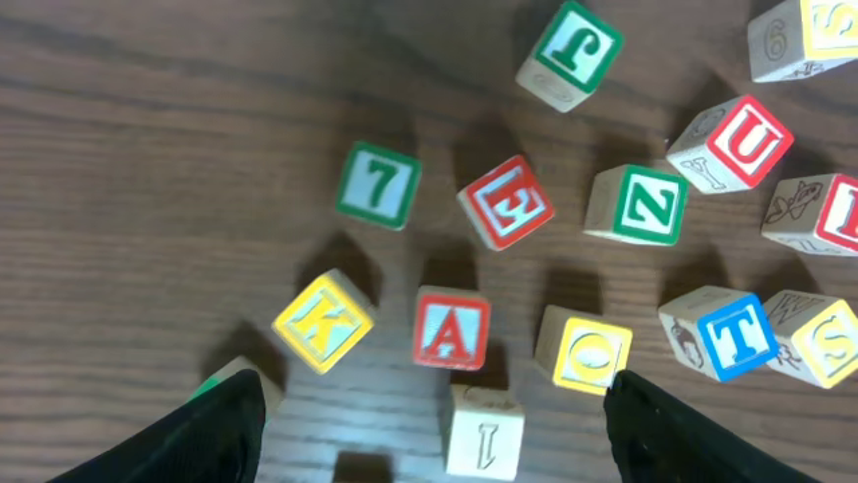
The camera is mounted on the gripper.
Q1. Would the gripper have to move left or right to meet the wooden block at pixel (x=731, y=146)?
A1. Right.

Q2. How far do the arm's fingertips sit from the yellow-topped cube at pixel (x=582, y=346)?
A2. Roughly 4.3 inches.

Q3. how far r the fingers from the pale pineapple block at pixel (x=484, y=424)
A3. Roughly 3.9 inches.

